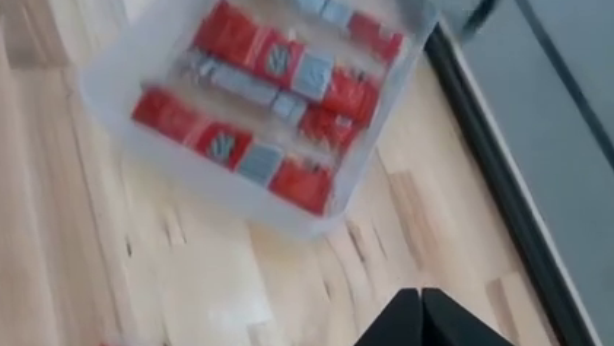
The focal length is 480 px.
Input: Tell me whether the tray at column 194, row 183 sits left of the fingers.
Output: Yes.
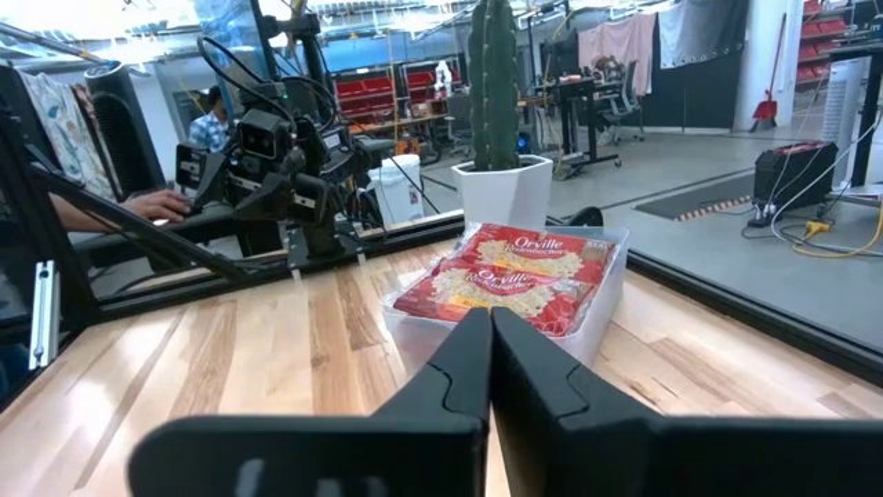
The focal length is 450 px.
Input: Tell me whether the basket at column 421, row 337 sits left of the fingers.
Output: Yes.
